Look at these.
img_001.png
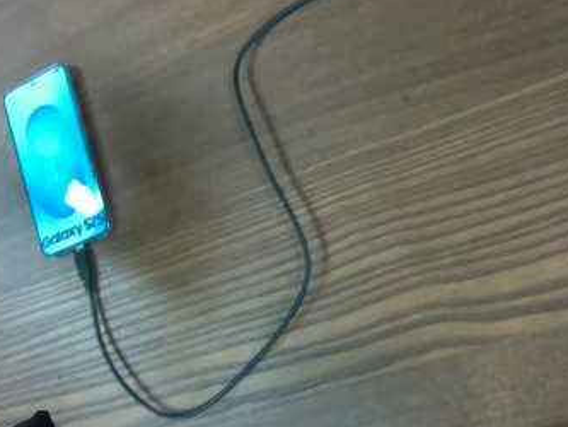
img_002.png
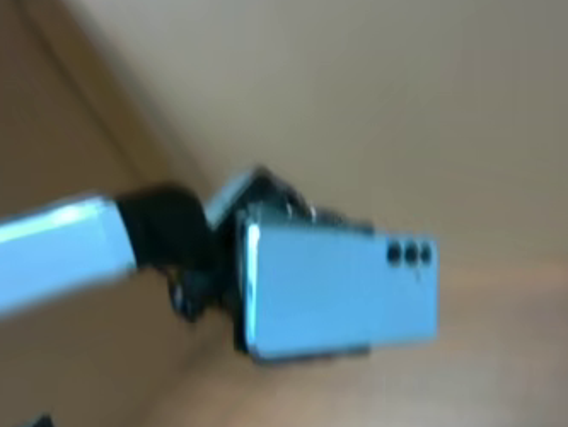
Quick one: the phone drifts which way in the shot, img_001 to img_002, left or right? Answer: Right
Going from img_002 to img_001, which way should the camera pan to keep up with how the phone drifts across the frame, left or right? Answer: Left
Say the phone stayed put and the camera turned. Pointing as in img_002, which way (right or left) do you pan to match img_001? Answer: Right
